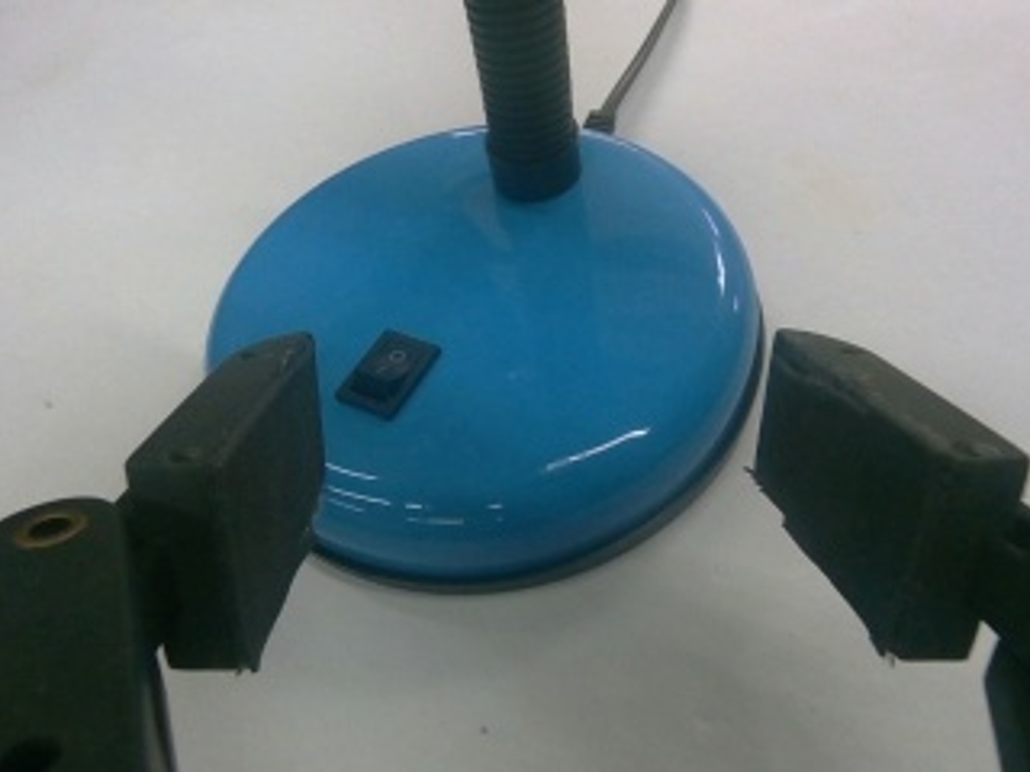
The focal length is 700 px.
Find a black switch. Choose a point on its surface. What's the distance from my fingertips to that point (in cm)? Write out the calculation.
Where the fingertips would meet: pixel (546, 426), depth ≈ 11.2 cm
Black switch: pixel (384, 377), depth ≈ 15.2 cm
Forward = object depth - fingertip depth = 15.2 - 11.2 = 4.0 cm
Right of the fingertips ≈ -3.2 cm
Down from the fingertips ≈ -0.8 cm
Straight-line distance = sqrt(forward^2 + right^2 + down^2) = sqrt(4.0^2 + (-3.2)^2 + (-0.8)^2) = 5.2 cm
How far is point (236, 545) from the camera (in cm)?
7.2
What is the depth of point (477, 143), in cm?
20.2
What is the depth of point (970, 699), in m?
0.124
